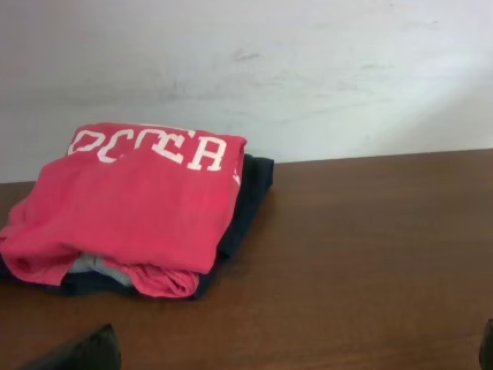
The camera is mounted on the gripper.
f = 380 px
**Relative to the red fabric at pixel (x=129, y=202), is steering to the left a move away from or toward it?**
toward

**Which way should the red fabric at pixel (x=129, y=202) be pushed to move it toward the nearest side edge of the photo, left or right?**
left

